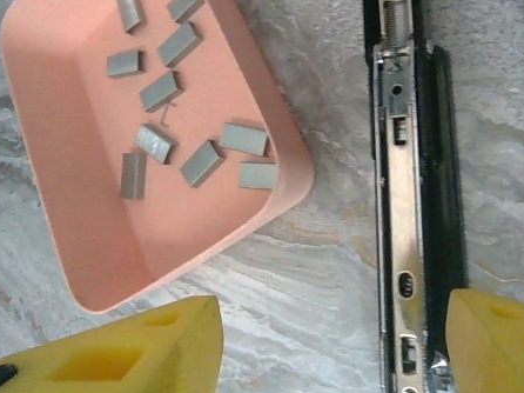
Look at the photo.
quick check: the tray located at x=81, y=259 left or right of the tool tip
left

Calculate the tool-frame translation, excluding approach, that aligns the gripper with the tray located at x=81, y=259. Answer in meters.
left 0.123 metres, then down 0.076 metres

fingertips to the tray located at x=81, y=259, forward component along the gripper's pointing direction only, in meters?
0.109 metres

